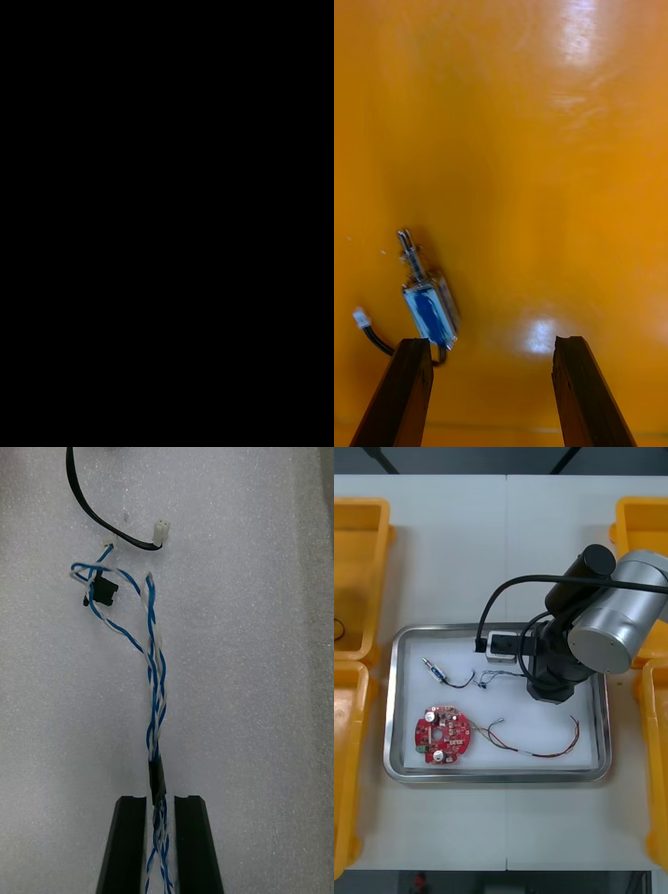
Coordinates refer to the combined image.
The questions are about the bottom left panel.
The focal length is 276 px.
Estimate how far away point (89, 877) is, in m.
0.117
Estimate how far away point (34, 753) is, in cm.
11.4
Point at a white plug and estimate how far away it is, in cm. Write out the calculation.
Location: (162, 534)
Endpoints: (159, 547), (162, 520)
Size in the image = √((162 − 159)² + (547 − 520)²) = 27 px
Real size ≈ 1.0 cm
Depth = focal length × real size ÷ size in the image = 276 × 1.0 ÷ 27 = 10.2 cm
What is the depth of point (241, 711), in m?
0.111
